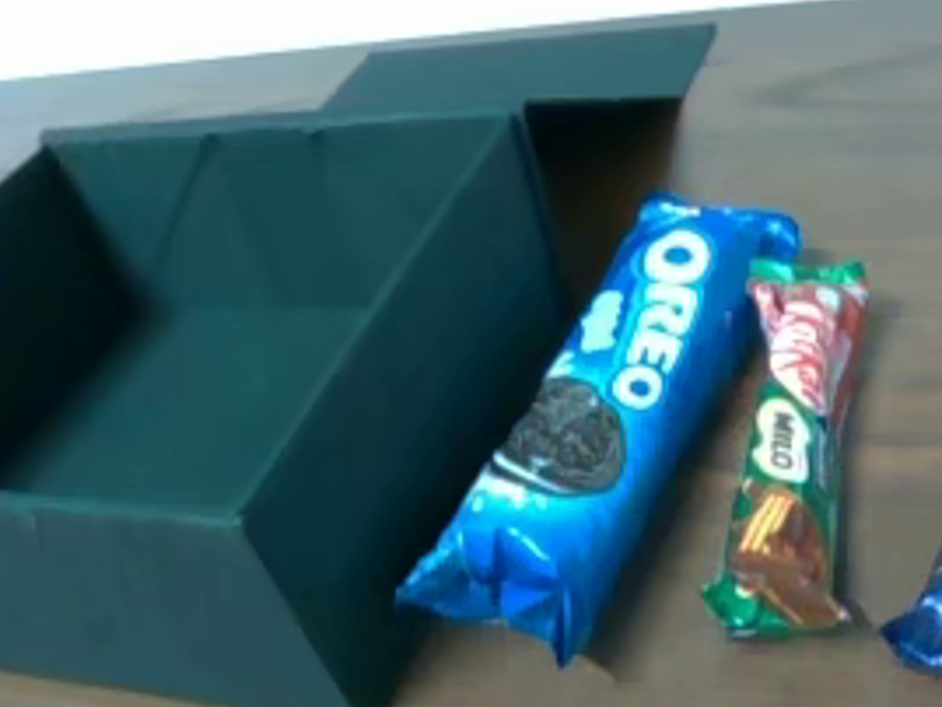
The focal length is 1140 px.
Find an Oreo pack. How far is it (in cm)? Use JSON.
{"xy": [523, 561], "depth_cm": 27.3}
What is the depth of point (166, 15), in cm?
68.5
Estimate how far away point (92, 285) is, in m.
0.441
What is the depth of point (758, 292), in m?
0.344
